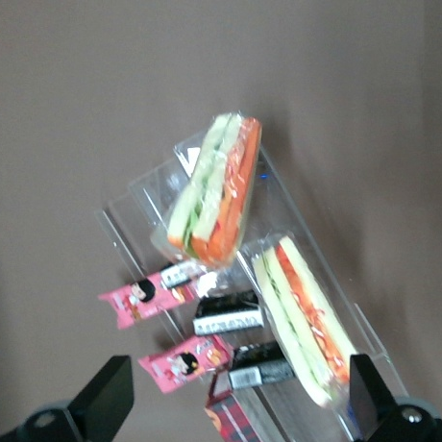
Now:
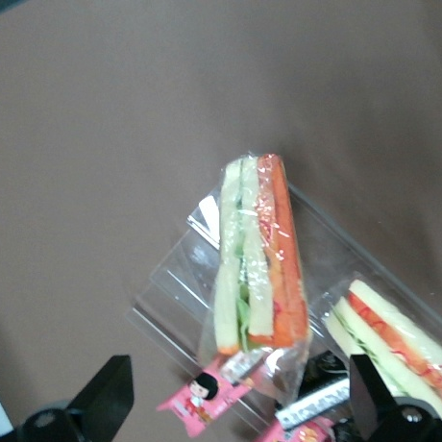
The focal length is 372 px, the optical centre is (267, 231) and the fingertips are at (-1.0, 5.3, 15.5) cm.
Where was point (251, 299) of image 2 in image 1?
[202, 214]
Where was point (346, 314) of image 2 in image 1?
[270, 259]
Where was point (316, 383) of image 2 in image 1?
[232, 308]
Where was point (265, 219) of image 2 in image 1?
[232, 164]
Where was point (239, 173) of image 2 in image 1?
[225, 124]
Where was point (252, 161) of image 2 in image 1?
[238, 119]
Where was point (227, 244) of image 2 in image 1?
[197, 171]
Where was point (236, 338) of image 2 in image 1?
[182, 235]
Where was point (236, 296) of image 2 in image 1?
[192, 208]
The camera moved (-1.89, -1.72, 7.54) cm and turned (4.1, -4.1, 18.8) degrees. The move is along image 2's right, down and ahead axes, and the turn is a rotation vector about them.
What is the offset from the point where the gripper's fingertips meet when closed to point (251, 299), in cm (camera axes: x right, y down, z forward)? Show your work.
Match in image 1: (202, 214)
Lens distortion: small
Without the rotation = (202, 214) rotated by (-4.1, 4.1, -18.8) degrees = (231, 258)
Disparity in y = 258 − 299 = -41 px
Pixels from centre = 258 − 231 = 27 px
Depth = (focal length × move down − pixels from centre × move ahead) / disparity = (372 × (-1.72) − 27 × 7.54) / (-41) = (-639.84 − 203.58) / (-41) = -843.42 / (-41) = 20.6 cm
Right of the camera = (x − centre x) × depth / focal length = (251 − 267) × 20.6 / 372 = -0.9 cm
Down from the camera = (y − centre y) × depth / focal length = (299 − 231) × 20.6 / 372 = 3.8 cm
Offset = (right, down, depth) − fingertips = (-0.9, 3.8, 20.6) − (-1.0, 5.3, 15.5) = (0.1, -1.5, 5.1) cm
Between the fingers? no
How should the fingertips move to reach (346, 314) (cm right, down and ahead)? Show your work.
Match in image 1: (270, 259)
Lens distortion: small
Without the rotation = (270, 259) rotated by (-4.1, 4.1, -18.8) degrees = (310, 279)
Disparity in x = 310 − 346 = -36 px
Pixels from centre = 310 − 267 = 43 px
Depth = (focal length × move right − pixels from centre × move ahead) / disparity = (372 × (-1.89) − 43 × 7.54) / (-36) = (-703.08 − 324.22) / (-36) = -1027.3 / (-36) = 28.5 cm
Right of the camera = (x − centre x) × depth / focal length = (346 − 267) × 28.5 / 372 = 6.1 cm
Down from the camera = (y − centre y) × depth / focal length = (314 − 231) × 28.5 / 372 = 6.4 cm
Offset = (right, down, depth) − fingertips = (6.1, 6.4, 28.5) − (-1.0, 5.3, 15.5) = (7.1, 1.1, 13.0) cm
Between the fingers? no
